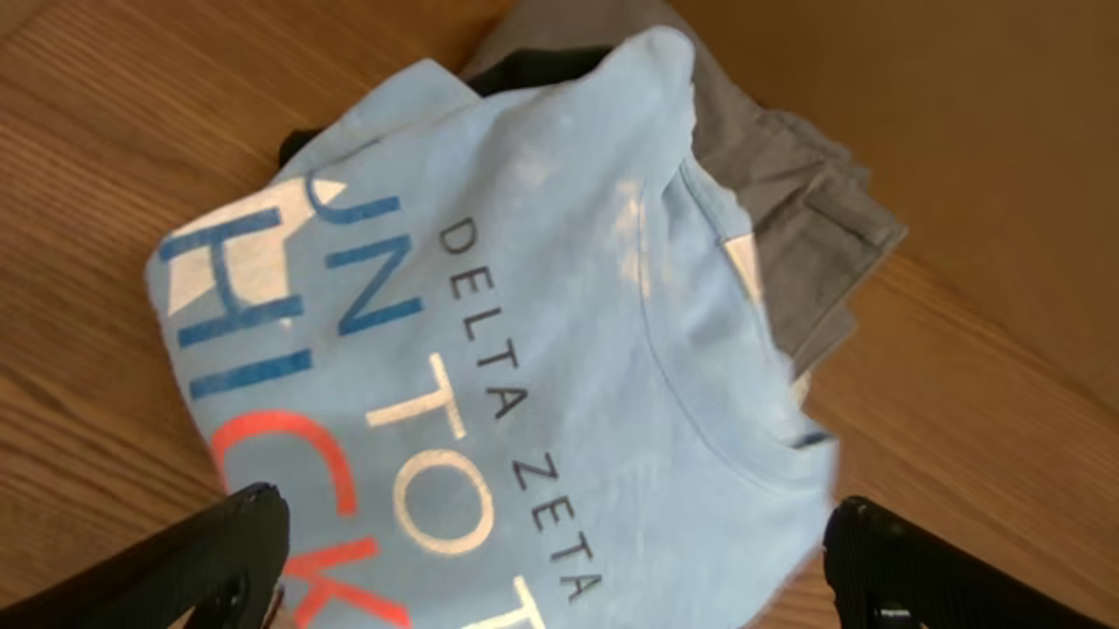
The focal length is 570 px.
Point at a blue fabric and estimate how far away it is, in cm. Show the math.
Pixel: (521, 434)
Edge pixels: (222, 473), (742, 285)
Size in pixels = √((742 - 222)² + (473 - 285)²) = 553 px
Physical size ≈ 21.7 cm
Depth = focal length · physical size / size in pixels = 570 · 21.7 / 553 = 22.4 cm
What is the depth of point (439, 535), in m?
0.200
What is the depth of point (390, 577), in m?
0.200
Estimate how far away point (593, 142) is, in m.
0.217
